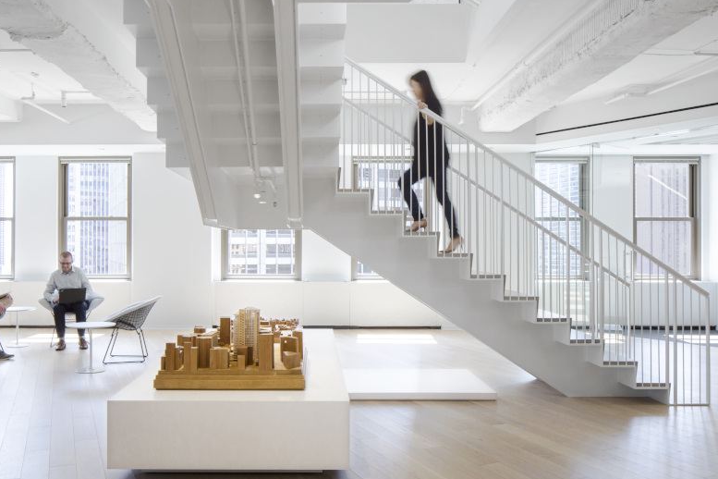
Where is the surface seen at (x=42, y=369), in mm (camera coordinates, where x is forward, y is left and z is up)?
(6472, 3246, -1330)

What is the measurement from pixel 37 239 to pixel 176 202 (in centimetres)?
235

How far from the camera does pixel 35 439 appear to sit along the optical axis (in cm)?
419

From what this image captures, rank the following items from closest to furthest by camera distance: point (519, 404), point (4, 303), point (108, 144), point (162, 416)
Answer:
point (162, 416)
point (519, 404)
point (4, 303)
point (108, 144)

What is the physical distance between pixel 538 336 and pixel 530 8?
2.73m

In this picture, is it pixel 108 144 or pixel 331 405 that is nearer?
pixel 331 405

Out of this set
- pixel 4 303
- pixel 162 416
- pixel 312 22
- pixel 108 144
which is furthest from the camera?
pixel 108 144

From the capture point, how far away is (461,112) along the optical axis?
8.88 meters

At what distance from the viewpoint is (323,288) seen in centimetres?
1001

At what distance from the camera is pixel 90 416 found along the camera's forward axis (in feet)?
15.7

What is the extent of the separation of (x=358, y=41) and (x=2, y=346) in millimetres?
5671

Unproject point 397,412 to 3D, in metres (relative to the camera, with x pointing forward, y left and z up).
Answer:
(5.03, -0.29, -1.33)

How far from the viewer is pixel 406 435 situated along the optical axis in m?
4.43

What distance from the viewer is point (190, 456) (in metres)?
3.46

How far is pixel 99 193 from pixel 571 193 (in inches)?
288

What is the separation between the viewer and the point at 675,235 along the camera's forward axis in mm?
10666

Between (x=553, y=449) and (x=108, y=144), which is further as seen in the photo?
(x=108, y=144)

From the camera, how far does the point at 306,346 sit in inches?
202

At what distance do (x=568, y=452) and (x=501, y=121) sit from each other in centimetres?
499

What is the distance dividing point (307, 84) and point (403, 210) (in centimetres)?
147

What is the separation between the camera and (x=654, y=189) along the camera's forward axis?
419 inches

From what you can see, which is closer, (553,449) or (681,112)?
(553,449)

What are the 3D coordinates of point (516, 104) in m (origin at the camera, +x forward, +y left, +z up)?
(7.26, -1.74, 1.51)
